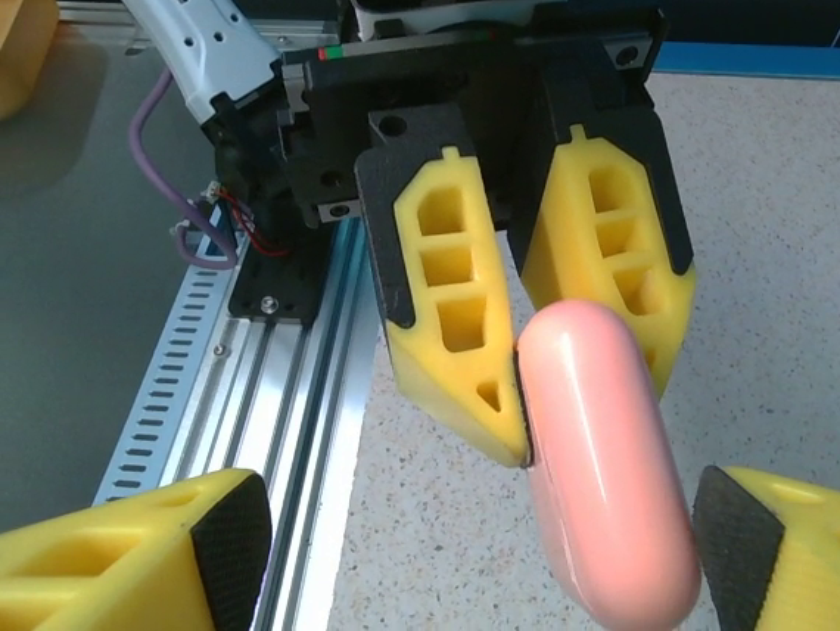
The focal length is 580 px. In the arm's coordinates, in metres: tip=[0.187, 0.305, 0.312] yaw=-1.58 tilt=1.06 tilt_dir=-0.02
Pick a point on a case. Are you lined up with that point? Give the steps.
Case: pixel (604, 469)
Going straight down, the gripper lands at: (471, 630)
Gap right in the image: about 0.020 m
Gap up in the image: about 0.004 m
Image right, in the arm's axes = (cos(yaw), sin(yaw)) = (cos(-1.58), sin(-1.58)) = (-0.009, -1.000)
Image up, in the arm's axes = (-sin(yaw), cos(yaw)) = (1.000, -0.009)
Move = gap right * image right + gap up * image up = 0.020 * (-0.009, -1.000) + 0.004 * (1.000, -0.009) = (0.004, -0.020) m
Target = tip + move = (0.187, 0.305) + (0.004, -0.020) = (0.191, 0.285) m
Distance to move = sqrt(0.004^2 + (-0.020)^2) = 0.02040 m
Lined up (within 0.02 m)? 0.02040 >= 0.02, so no
